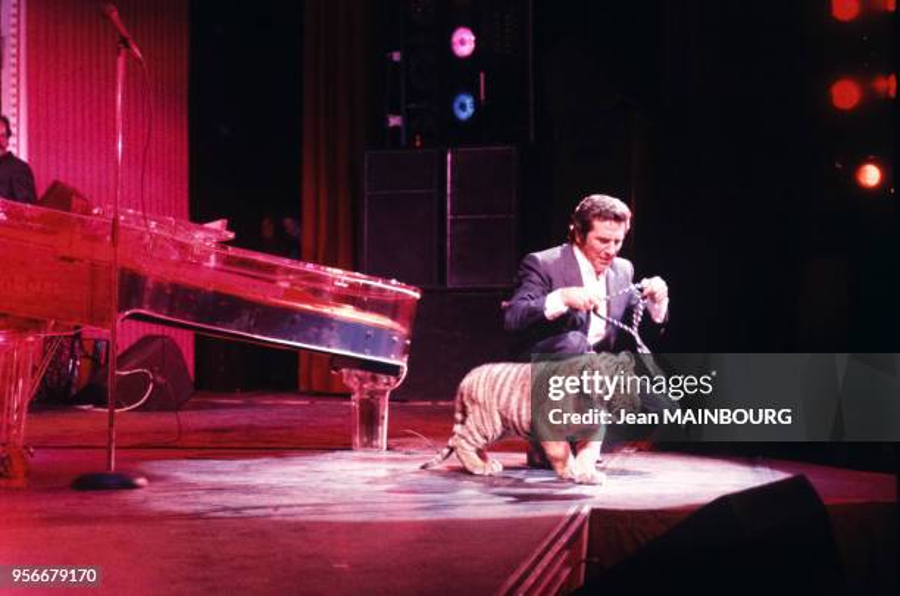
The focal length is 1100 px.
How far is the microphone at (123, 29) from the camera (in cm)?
378.4
